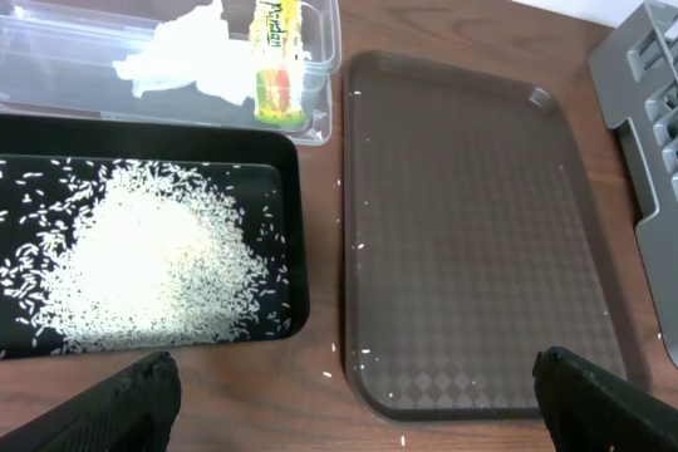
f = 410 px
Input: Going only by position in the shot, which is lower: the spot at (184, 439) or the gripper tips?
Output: the spot at (184, 439)
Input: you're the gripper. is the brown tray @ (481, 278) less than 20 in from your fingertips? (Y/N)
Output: Y
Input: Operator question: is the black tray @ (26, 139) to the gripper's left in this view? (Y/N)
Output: Y
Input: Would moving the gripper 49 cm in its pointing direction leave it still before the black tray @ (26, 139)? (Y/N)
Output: N
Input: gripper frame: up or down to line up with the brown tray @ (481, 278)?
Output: down
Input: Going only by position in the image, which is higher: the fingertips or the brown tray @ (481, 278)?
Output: the brown tray @ (481, 278)
